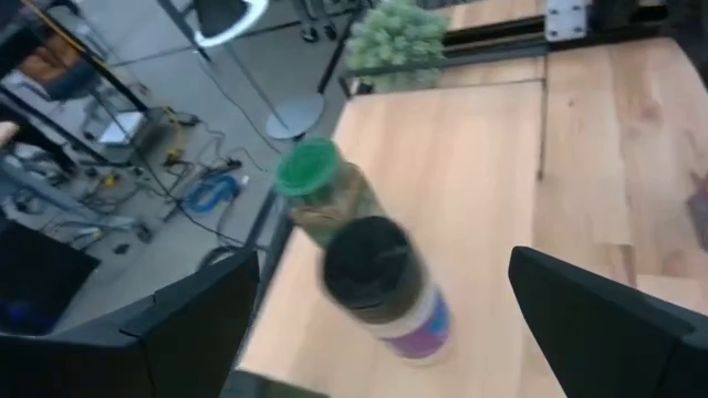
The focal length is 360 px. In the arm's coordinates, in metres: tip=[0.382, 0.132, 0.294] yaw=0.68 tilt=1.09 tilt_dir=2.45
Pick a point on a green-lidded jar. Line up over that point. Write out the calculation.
Green-lidded jar: pixel (323, 184)
Where the gripper would land: (461, 382)
Offset right in the picture ≈ -0.045 m
Offset up in the picture ≈ 0.080 m
Picture right, in the arm's axes = (cos(yaw), sin(yaw)) = (cos(0.68), sin(0.68)) = (0.778, 0.629)
Picture up, in the arm's axes = (-sin(yaw), cos(yaw)) = (-0.629, 0.778)
Move = offset right * picture right + offset up * picture up = -0.045 * (0.778, 0.629) + 0.080 * (-0.629, 0.778) = (-0.085, 0.034) m
Target = tip + move = (0.382, 0.132) + (-0.085, 0.034) = (0.297, 0.166) m
Length of the move = sqrt((-0.085)^2 + 0.034^2) = 0.092 m
Lined up already (within 0.02 m)? 0.092 >= 0.02, so no
